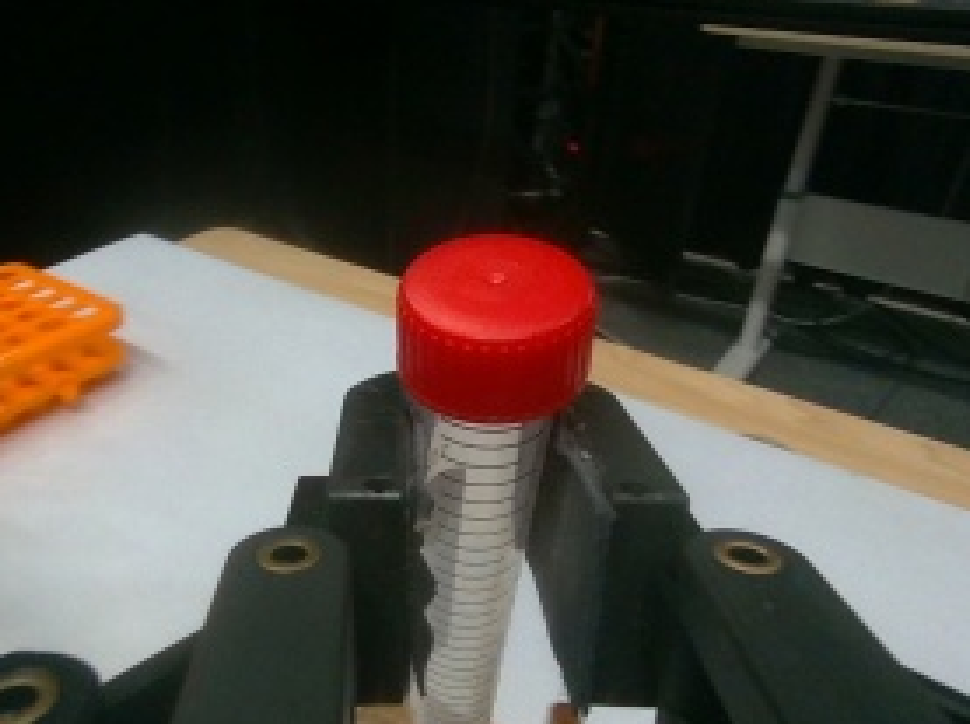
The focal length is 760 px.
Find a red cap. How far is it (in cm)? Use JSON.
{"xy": [495, 288], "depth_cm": 7.9}
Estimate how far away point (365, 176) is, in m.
1.647
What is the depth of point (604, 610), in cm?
7.6
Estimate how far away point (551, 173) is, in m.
2.031
